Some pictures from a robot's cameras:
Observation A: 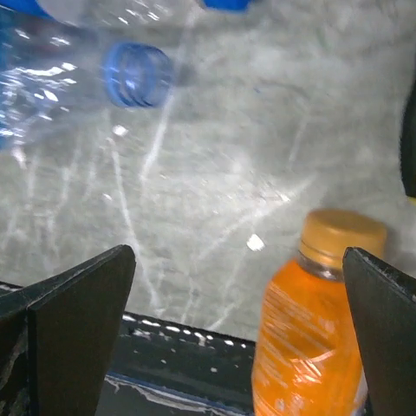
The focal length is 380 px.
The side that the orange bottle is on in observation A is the right.
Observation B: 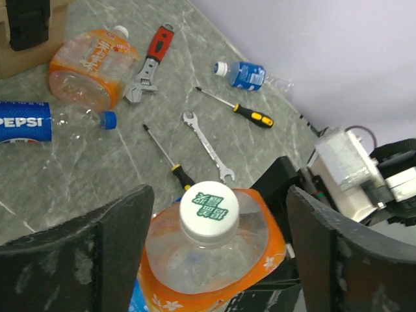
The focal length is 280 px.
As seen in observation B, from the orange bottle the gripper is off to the right.
